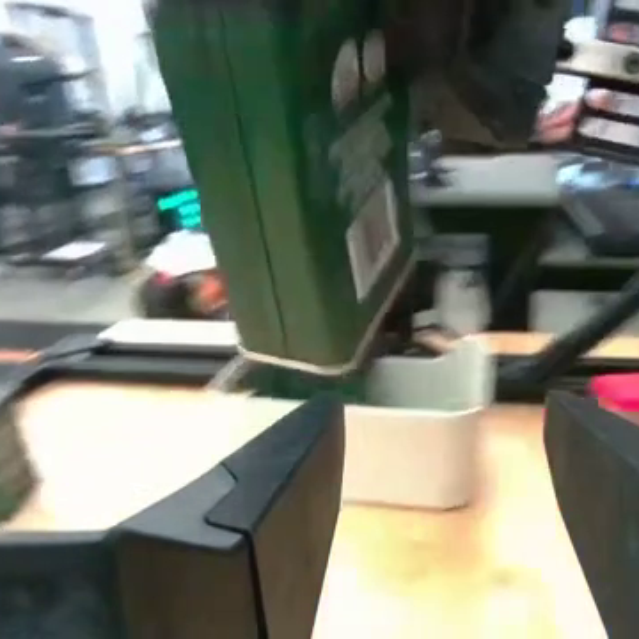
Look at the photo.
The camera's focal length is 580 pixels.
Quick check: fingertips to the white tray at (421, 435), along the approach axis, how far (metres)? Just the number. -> 0.230
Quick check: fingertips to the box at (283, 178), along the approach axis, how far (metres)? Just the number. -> 0.013
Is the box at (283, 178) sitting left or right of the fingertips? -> left
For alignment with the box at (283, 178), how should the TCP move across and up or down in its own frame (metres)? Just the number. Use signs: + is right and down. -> -0.030, -0.044
